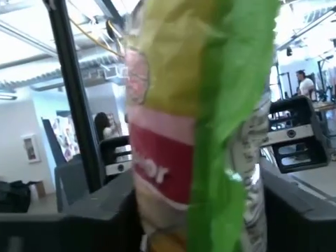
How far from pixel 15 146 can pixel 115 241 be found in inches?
202.24

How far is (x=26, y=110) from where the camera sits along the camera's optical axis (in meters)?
4.331

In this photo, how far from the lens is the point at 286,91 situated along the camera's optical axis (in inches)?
169.85

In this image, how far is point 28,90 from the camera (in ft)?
14.238

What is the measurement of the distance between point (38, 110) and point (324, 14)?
18.112ft

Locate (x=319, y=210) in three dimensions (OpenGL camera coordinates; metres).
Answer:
(0.041, -0.023, -0.059)

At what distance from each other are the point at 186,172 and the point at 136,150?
0.016m

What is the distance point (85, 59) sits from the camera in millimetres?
4418

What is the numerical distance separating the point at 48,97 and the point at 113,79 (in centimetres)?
130.8

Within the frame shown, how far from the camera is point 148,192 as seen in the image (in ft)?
0.215

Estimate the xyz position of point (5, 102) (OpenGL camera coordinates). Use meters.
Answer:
(-3.039, 0.440, -4.287)

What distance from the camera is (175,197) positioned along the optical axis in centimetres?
6.1

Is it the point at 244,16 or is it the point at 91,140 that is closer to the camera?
the point at 244,16

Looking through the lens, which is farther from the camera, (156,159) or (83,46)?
(83,46)

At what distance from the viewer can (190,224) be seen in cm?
6.2

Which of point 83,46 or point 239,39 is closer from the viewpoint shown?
point 239,39

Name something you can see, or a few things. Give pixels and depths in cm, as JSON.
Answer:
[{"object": "packet", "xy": [195, 126], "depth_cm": 5.7}]

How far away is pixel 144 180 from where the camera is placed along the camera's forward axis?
0.066 meters
